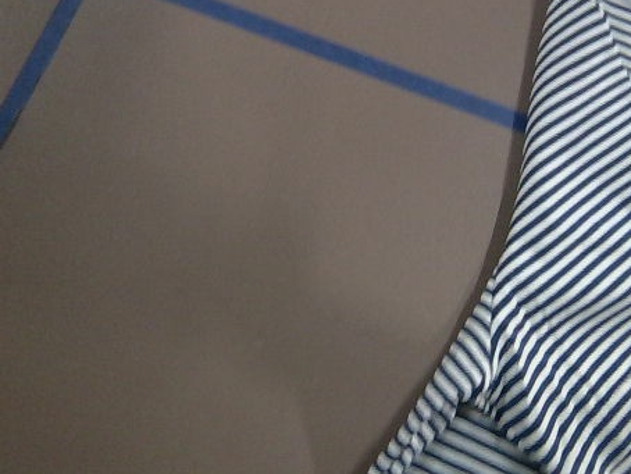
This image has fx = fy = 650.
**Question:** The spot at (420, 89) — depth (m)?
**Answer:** 0.309 m.

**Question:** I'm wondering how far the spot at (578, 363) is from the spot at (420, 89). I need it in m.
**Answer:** 0.145 m.

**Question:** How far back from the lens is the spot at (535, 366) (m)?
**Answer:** 0.270 m.

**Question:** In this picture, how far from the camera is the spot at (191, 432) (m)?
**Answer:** 0.271 m.

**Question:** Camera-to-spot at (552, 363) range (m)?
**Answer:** 0.272 m.

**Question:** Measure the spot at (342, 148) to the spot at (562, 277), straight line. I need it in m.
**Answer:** 0.115 m.

